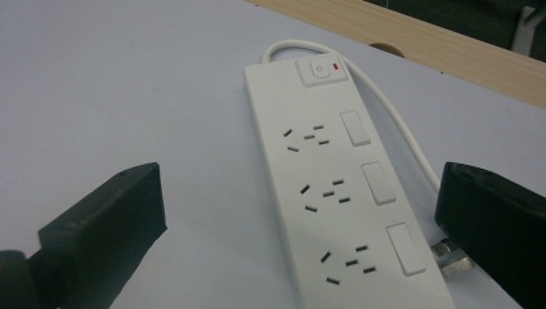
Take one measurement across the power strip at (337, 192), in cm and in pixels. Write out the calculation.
Physical span ≈ 8.4 cm
Endpoints: (280, 216), (394, 170)
Apparent span = √((394 - 280)² + (216 - 170)²) = 123 px
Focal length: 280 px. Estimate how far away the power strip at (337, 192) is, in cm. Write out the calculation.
Depth = focal length · physical span / apparent span = 280 · 8.4 / 123 = 19.1 cm
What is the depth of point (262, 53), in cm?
26.7
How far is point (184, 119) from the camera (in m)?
0.234
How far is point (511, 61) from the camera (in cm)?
29.8
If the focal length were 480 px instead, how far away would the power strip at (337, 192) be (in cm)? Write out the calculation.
Depth = focal length · physical span / apparent span = 480 · 8.4 / 123 = 32.8 cm
